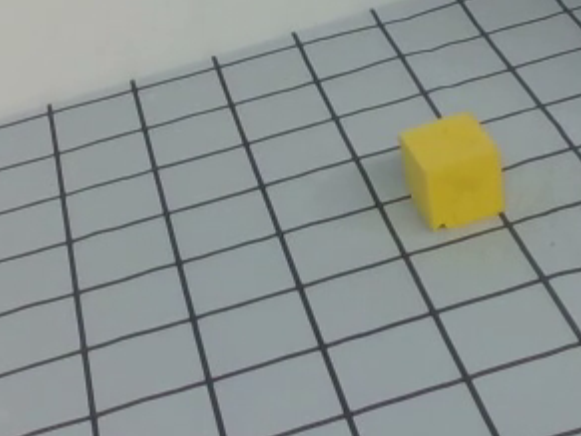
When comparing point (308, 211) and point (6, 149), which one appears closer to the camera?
point (308, 211)

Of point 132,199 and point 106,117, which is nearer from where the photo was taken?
point 132,199

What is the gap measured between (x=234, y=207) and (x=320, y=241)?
0.179 feet

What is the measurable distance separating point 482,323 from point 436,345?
0.022 m

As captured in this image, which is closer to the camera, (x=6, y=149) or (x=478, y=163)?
(x=478, y=163)

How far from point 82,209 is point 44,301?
6.8 cm

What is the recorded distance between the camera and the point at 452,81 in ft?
2.125

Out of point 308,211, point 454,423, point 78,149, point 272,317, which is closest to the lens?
point 454,423

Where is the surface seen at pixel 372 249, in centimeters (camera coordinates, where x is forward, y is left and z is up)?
(54.7, -3.7, -1.4)

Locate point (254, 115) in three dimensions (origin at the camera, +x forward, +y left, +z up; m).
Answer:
(0.655, 0.019, 0.056)

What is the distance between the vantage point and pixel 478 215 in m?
0.547

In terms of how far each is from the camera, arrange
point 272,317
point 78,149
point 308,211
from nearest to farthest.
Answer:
1. point 272,317
2. point 308,211
3. point 78,149

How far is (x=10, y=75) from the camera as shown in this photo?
2.231 ft

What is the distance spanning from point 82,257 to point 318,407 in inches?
6.31

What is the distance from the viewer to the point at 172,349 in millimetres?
517

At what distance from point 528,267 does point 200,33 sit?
269 mm

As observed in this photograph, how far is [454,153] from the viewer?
53.3 centimetres

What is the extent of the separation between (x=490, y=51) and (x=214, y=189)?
17.8 centimetres

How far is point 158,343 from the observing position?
1.713ft

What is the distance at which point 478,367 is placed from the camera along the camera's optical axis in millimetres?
479

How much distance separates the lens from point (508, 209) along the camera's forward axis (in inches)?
21.76

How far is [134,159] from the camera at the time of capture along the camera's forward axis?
63.9 cm

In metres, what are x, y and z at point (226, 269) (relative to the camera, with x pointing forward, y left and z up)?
(0.555, 0.029, -0.023)
